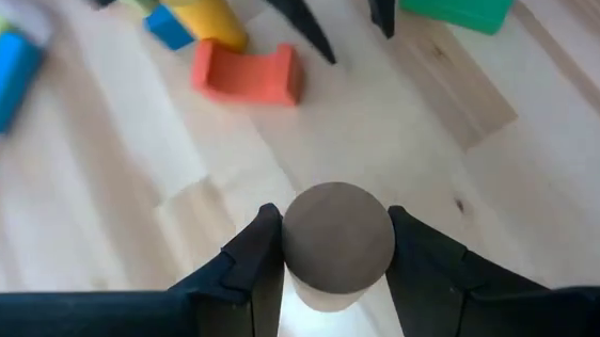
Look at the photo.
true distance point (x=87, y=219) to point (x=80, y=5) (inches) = 6.6
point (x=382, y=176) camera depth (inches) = 8.1
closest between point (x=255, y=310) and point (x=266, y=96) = point (x=255, y=310)
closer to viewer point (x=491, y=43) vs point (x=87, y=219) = point (x=491, y=43)
